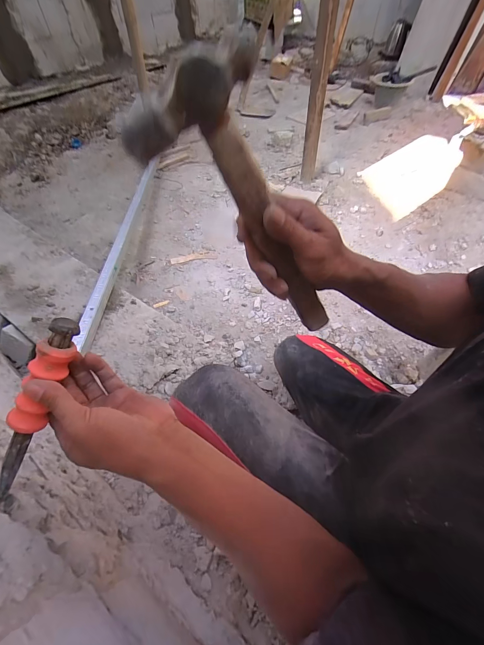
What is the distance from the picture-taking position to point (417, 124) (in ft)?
5.73

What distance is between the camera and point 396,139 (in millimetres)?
1654

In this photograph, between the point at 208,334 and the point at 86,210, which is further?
the point at 86,210

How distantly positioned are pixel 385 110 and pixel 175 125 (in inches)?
87.20

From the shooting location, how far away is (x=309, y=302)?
34.0cm

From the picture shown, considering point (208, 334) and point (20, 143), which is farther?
point (20, 143)

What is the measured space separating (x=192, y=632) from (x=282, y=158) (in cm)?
176.2

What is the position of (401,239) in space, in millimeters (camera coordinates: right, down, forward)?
(642, -332, 1171)

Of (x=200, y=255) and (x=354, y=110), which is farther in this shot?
(x=354, y=110)

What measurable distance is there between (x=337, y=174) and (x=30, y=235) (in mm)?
1374

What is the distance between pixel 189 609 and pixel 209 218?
1266mm

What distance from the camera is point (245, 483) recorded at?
27.9 centimetres

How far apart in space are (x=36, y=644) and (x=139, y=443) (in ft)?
0.47

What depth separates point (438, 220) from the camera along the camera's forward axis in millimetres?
1245

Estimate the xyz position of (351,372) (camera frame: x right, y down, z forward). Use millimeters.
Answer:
(220, 100, 586)

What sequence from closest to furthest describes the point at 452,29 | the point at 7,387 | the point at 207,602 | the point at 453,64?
the point at 207,602 < the point at 7,387 < the point at 452,29 < the point at 453,64

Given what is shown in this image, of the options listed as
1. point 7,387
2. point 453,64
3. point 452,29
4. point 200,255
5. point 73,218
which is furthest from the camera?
point 453,64

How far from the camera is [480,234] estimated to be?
1.17m

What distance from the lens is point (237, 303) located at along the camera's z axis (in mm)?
1026

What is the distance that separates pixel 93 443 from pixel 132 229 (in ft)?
4.09

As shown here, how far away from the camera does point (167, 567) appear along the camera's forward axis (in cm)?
49.9

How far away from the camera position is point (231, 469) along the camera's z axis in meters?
0.28

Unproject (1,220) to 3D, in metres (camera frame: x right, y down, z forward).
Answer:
(-0.955, -0.405, 1.157)
